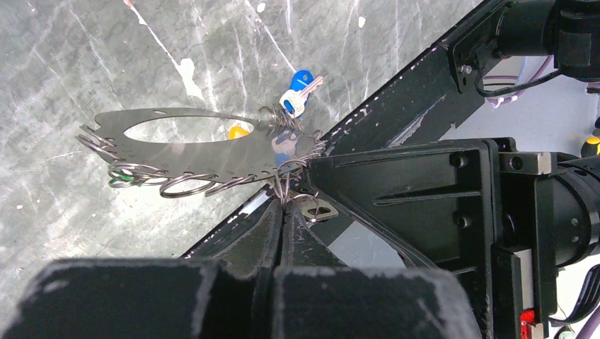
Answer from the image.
Report the depth value at pixel (x=497, y=182). Roughly is fine.
It's roughly 0.14 meters from the lens.
If I'm looking through this camera, how far away is pixel (x=168, y=38)? Roughly is fine.
Maybe 0.23 meters.
How far from the camera would you say pixel (x=104, y=114) is? Roughly is fine.
Roughly 0.22 meters.
distance from pixel (x=240, y=258) to pixel (x=89, y=69)? Roughly is fine.
Just about 0.21 meters.
Report the point-to-point distance between pixel (x=519, y=216) and pixel (x=168, y=38). Roughly is fine.
Around 0.25 meters, point to point.
Depth check: which is nearer the camera, pixel (x=199, y=97) or pixel (x=240, y=258)?
Looks like pixel (x=240, y=258).
between pixel (x=89, y=69) and pixel (x=519, y=216) which is further from camera
Pixel (x=89, y=69) is the more distant one.
